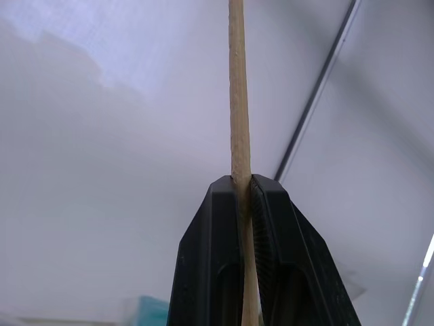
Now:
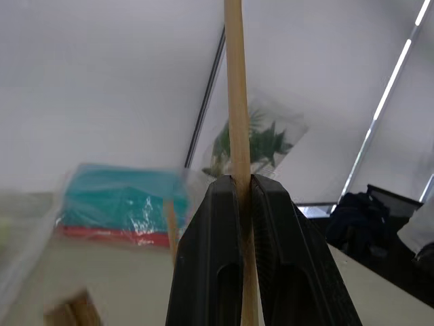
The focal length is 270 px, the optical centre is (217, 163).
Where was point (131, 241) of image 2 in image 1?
out of view
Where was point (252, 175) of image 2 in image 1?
on the gripper
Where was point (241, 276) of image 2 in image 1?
on the gripper
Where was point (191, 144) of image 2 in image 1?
hidden
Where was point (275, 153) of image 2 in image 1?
hidden
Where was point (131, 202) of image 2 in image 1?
out of view
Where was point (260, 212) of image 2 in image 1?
on the gripper
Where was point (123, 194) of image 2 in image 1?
out of view
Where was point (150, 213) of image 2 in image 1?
out of view
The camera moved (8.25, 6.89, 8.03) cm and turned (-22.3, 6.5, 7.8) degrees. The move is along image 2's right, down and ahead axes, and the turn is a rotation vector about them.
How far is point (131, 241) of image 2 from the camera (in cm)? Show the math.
Same point in image 1: out of view, so can't triangulate
Estimated depth ≈ 46.8 cm
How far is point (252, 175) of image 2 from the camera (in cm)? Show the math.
Same point in image 1: it moves with the camera, so can't triangulate
Estimated depth ≈ 9.4 cm
